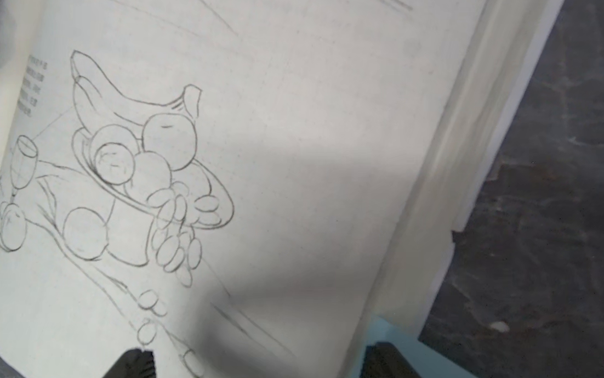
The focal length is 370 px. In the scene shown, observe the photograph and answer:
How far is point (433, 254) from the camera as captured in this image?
11.3 cm

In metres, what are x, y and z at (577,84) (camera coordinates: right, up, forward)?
(0.070, 0.026, 0.104)

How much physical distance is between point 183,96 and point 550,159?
0.344ft

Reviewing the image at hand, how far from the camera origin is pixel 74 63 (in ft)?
0.406

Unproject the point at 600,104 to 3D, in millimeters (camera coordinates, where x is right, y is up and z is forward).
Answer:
(75, 20, 103)

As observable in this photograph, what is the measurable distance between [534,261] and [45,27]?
0.182 m

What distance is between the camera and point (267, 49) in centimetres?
10.5

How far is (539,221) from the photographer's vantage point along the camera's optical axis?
0.350ft

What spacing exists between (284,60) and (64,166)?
9.1 centimetres

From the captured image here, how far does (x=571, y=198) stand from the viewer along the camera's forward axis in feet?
0.343

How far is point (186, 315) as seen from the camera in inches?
4.79

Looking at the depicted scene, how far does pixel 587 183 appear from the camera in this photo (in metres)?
0.104

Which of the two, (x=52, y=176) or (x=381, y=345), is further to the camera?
(x=52, y=176)

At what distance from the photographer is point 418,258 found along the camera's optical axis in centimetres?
11.2

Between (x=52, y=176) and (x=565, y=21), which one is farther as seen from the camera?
(x=52, y=176)

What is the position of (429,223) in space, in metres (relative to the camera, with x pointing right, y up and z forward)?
(0.035, -0.009, 0.111)

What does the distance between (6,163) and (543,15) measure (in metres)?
0.198

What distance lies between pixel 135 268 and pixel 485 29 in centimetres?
12.6

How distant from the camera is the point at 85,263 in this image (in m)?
0.129
